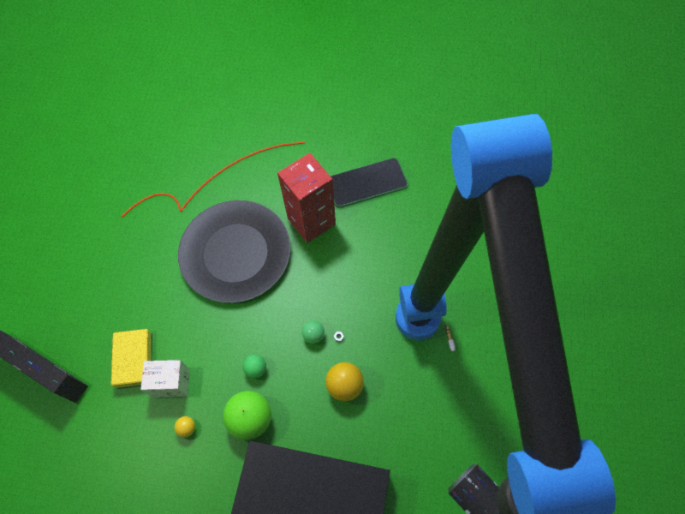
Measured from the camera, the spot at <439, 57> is 143.4 centimeters away.
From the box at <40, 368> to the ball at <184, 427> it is 26.7 centimeters.
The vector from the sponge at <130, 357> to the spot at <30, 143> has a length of 58.1 centimeters.
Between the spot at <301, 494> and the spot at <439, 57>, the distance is 99.7 centimeters.
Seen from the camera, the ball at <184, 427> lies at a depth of 107.0 centimeters.
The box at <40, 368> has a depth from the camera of 106.2 centimeters.
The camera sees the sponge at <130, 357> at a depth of 112.6 centimeters.
